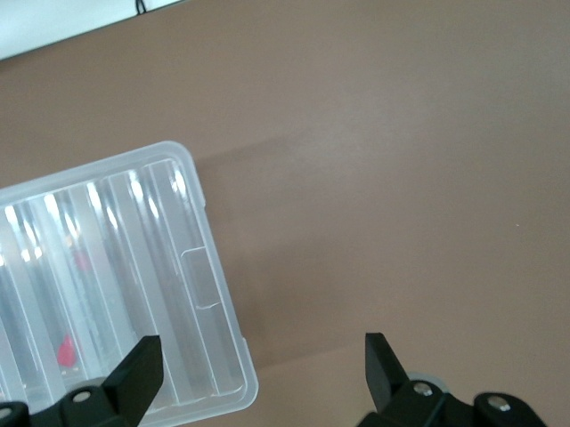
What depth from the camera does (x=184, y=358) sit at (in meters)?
0.50

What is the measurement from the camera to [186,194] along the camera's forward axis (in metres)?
0.48

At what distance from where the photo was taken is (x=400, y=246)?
25.51 inches

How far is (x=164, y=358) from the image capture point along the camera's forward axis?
50.3 cm

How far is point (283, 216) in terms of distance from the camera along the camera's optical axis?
0.65 m

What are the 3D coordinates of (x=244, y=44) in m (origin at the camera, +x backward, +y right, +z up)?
(-0.630, -0.078, 0.315)

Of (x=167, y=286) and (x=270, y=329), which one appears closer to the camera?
(x=167, y=286)

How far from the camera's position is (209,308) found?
48.7 centimetres

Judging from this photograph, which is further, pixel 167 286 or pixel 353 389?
pixel 353 389

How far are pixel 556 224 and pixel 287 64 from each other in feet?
1.91

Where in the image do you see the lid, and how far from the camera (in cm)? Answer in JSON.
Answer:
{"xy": [108, 285], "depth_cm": 49.5}

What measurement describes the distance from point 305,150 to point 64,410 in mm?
579

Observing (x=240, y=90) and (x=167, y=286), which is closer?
(x=167, y=286)

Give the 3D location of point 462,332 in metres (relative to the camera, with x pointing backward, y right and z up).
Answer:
(-0.656, 0.336, -0.225)

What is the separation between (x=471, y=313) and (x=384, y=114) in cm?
41.3

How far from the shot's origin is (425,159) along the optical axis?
63.6 centimetres

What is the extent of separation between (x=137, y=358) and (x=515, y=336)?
743 millimetres

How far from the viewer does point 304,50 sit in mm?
628
